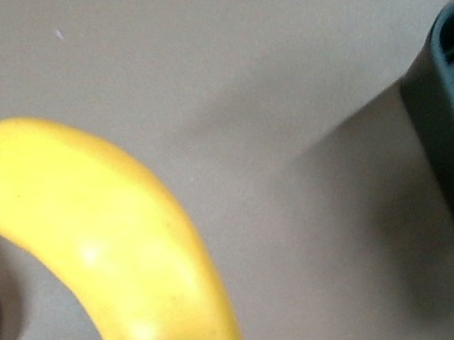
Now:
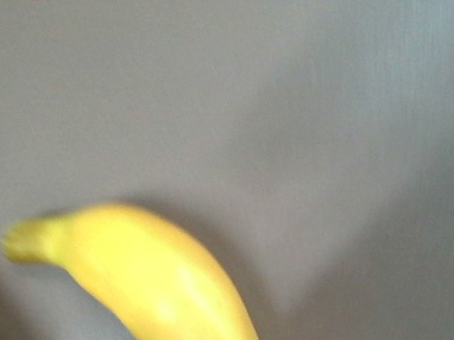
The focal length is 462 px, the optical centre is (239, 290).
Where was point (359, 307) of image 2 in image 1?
hidden
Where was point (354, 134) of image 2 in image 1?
[206, 214]
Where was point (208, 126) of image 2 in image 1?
hidden
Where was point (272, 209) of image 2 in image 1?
hidden
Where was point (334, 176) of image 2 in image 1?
hidden
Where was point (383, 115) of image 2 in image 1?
[222, 208]
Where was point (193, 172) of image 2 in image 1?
hidden
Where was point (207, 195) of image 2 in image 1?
hidden
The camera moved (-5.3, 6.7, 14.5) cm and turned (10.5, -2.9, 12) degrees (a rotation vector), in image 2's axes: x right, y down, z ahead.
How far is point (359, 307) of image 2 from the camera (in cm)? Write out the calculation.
Match in image 1: hidden, so can't triangulate
Depth by eye ≈ 17.6 cm
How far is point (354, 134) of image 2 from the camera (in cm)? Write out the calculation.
Match in image 1: (206, 214)
Lens distortion: small
With the camera's turn undone = (206, 214) rotated by (-10.5, 2.9, -12) degrees = (224, 305)
Shift in y = 305 − 134 = 171 px
Pixels from centre = 305 − 290 = 15 px
Depth = (focal length × move down − pixels from centre × move ahead) / shift = (462 × 6.7 − 15 × 14.5) / 171 = (3095.4 − 217.5) / 171 = 2877.9 / 171 = 16.8 cm
